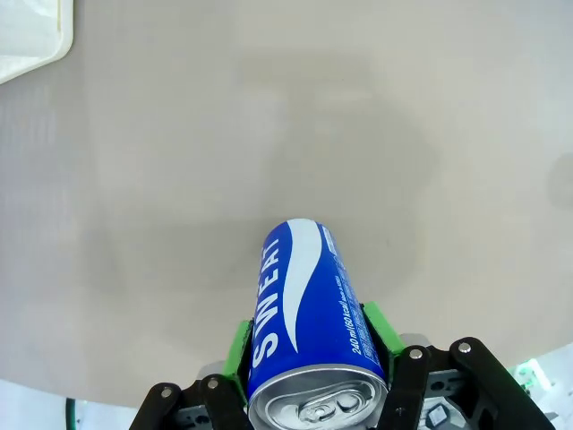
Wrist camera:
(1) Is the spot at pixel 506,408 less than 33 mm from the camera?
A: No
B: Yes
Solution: A
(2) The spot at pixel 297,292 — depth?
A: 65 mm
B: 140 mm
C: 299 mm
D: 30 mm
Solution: B
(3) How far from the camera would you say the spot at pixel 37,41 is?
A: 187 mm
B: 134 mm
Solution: B
